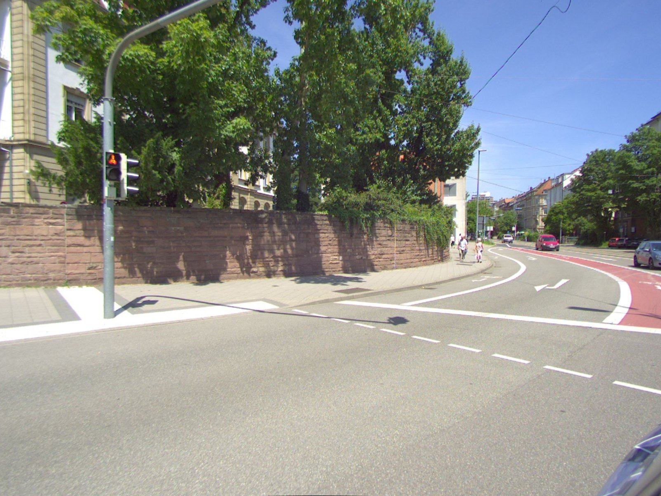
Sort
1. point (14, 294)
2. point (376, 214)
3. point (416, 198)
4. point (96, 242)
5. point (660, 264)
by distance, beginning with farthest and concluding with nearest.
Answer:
point (416, 198)
point (660, 264)
point (376, 214)
point (96, 242)
point (14, 294)

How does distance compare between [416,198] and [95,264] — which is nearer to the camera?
[95,264]

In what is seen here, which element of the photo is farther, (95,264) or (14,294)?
(95,264)

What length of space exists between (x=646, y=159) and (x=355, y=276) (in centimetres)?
5369

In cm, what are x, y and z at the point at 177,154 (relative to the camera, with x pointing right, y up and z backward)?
(-445, 263, -1181)

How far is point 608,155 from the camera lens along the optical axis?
66.6 metres

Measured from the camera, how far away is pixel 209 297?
10.4 metres

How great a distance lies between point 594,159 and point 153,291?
74.8 meters

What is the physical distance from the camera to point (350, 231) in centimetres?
1700

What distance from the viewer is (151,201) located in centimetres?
1371

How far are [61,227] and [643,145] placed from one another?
6392 centimetres

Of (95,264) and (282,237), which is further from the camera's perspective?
(282,237)

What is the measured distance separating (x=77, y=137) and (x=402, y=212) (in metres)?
14.0

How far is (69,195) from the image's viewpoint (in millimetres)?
11869

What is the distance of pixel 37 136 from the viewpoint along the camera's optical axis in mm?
22467

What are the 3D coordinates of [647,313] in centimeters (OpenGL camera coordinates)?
(647, -128, -858)

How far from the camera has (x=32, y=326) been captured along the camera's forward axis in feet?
23.3

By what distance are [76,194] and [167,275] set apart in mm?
3494

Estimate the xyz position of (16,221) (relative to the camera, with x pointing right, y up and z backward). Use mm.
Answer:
(-8841, 724, -11283)

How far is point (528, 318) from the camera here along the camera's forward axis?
8156 millimetres

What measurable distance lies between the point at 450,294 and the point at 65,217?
1130 centimetres

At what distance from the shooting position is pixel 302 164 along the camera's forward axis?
15.4 m

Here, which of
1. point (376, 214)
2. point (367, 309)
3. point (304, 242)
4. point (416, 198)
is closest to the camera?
point (367, 309)
